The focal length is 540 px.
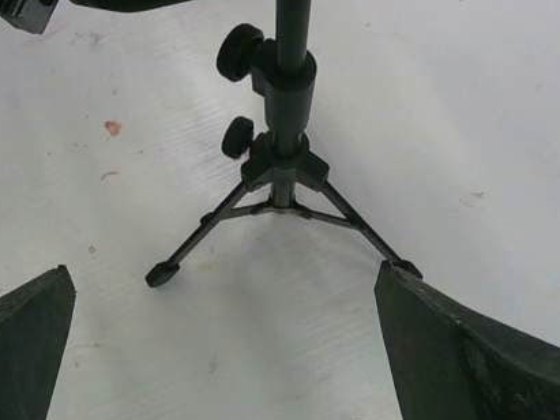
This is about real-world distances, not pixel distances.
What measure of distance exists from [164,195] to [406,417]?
25.2 cm

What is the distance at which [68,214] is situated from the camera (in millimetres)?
343

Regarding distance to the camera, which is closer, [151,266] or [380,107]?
[151,266]

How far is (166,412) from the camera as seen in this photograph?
0.308 m

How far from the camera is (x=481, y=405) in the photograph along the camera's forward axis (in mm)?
86

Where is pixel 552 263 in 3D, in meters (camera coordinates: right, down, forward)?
(0.166, 0.033, 0.336)

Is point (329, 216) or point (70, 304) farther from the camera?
point (329, 216)

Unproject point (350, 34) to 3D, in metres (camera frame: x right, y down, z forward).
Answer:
(0.050, -0.124, 0.384)

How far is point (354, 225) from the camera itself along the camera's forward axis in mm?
320

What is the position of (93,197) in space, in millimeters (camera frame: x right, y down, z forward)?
(-123, -9, 347)

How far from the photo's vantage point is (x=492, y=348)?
3.51 inches

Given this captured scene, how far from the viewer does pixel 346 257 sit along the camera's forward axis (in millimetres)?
336

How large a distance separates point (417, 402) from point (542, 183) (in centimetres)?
27.8

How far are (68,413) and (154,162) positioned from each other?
0.164 meters

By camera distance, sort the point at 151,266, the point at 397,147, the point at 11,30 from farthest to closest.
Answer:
the point at 11,30 → the point at 397,147 → the point at 151,266

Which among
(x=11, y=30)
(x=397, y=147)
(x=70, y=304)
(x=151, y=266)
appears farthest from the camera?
(x=11, y=30)

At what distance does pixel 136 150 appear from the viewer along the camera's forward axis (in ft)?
1.169

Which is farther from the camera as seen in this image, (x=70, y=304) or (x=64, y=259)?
(x=64, y=259)

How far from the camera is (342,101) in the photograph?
0.368 metres

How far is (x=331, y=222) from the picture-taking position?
33.8cm

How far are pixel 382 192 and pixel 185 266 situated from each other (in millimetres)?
133

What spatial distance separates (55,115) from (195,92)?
0.100 meters

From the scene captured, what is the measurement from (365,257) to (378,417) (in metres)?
0.094
